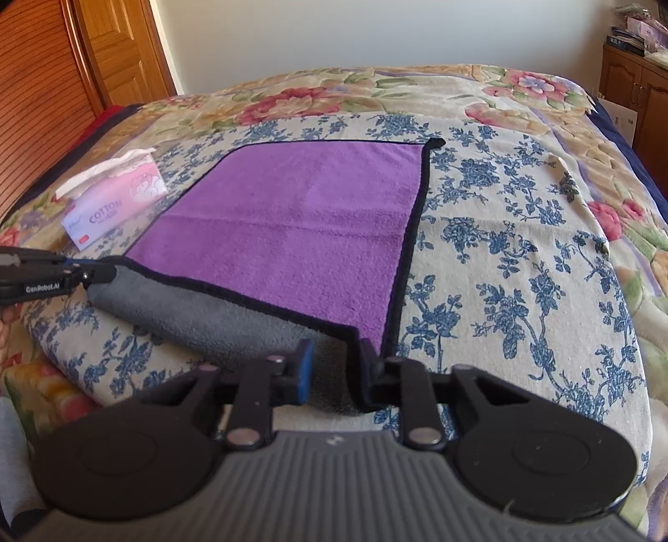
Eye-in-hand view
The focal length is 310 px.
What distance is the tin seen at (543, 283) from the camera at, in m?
Not in the image.
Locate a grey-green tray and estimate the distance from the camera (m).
Not found.
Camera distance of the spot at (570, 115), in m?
0.473 meters.
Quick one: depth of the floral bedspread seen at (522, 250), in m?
0.216 meters.
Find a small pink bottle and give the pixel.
Not in view.
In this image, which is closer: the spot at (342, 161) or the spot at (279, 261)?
The spot at (279, 261).
